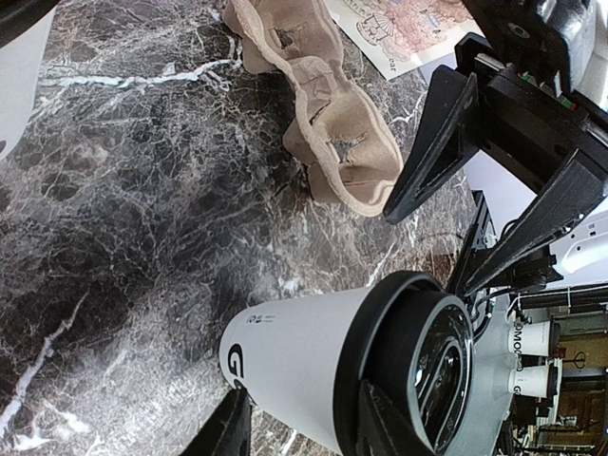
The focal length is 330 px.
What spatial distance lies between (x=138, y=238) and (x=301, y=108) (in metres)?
0.124

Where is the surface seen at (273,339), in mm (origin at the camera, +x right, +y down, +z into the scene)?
(-10, 48, 135)

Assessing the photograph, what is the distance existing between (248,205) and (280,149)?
0.055 meters

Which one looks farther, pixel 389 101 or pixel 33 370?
pixel 389 101

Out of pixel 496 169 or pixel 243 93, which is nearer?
pixel 243 93

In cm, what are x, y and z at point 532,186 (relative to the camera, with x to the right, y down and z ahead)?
(13.3, -2.4, 14.9)

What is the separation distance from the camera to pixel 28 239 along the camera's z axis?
119mm

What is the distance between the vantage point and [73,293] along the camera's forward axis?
132 millimetres

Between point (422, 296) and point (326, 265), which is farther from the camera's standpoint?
point (326, 265)

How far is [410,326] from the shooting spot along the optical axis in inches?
3.84

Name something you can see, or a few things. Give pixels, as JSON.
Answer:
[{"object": "brown pulp cup carrier", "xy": [332, 142]}]

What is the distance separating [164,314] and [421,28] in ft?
1.218

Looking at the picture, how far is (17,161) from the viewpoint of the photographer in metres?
0.119

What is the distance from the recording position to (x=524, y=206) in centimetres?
56.4

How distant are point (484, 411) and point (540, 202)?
583 mm

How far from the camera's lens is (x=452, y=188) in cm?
47.3

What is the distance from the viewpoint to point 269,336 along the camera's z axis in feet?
0.453

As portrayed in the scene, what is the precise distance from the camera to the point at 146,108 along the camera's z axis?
171 millimetres
